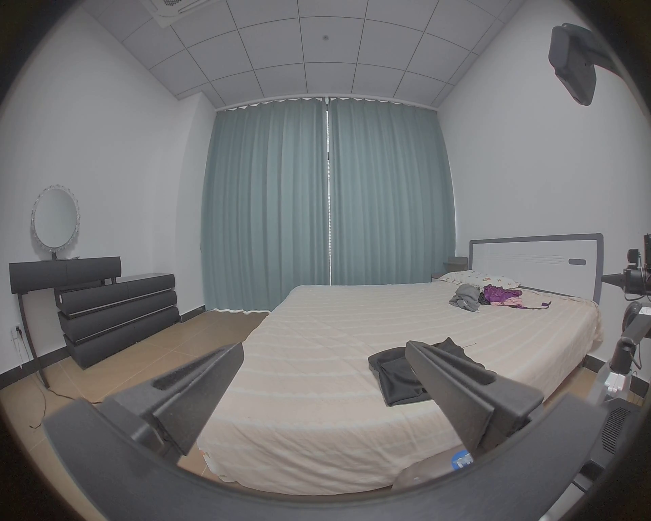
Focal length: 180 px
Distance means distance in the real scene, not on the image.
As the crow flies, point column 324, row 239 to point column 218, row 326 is 1.483 metres.
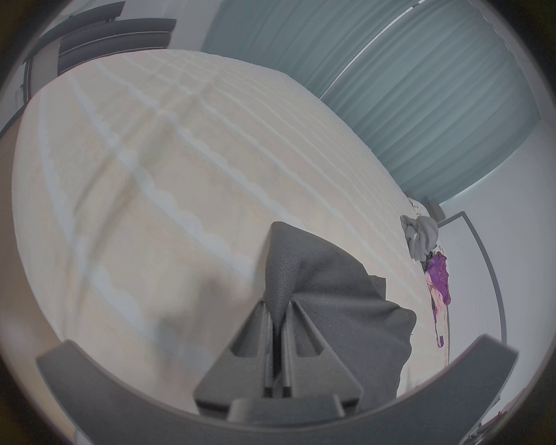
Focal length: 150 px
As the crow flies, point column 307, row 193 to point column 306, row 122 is 0.303 metres.
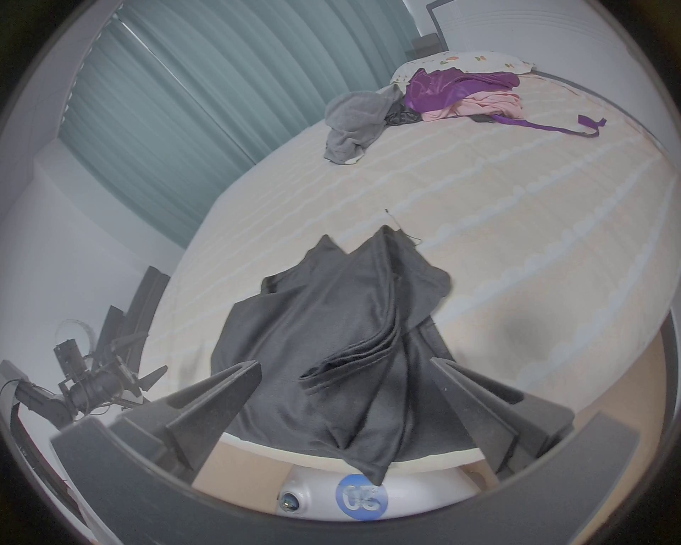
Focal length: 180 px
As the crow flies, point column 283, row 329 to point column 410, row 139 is 0.413 metres.
